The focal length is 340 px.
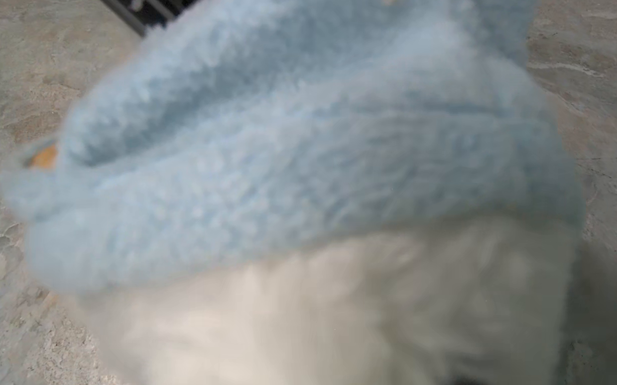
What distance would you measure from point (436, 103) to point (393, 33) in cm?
1.3

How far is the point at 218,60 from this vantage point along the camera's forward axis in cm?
4.9

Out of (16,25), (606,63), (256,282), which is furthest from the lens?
(16,25)

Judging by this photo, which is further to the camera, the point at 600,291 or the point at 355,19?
the point at 600,291

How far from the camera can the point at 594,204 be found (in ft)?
0.711

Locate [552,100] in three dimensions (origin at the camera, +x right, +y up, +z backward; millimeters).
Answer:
(188, 68, -261)

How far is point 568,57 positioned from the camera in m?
0.284

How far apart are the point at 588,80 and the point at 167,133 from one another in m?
0.337

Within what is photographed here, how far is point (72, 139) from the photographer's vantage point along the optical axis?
5.6cm

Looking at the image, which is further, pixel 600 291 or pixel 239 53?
pixel 600 291

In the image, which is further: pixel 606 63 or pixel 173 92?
pixel 606 63

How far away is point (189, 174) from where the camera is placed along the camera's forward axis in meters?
0.048

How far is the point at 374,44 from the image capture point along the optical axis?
0.173 feet

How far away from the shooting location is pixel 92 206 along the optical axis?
0.051 meters

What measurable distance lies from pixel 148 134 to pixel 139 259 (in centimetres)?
1.8

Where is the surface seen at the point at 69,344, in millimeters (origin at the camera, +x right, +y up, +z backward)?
(-136, -80, -197)

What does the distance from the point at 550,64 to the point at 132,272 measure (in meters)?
0.344

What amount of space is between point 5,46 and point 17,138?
0.163m

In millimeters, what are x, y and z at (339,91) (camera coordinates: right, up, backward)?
(5, 14, -50)

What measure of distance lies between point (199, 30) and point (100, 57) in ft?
1.203

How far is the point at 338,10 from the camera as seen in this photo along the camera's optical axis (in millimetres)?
50

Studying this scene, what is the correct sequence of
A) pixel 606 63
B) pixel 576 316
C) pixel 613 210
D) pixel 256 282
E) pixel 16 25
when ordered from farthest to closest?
pixel 16 25
pixel 606 63
pixel 613 210
pixel 576 316
pixel 256 282

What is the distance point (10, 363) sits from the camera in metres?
0.193
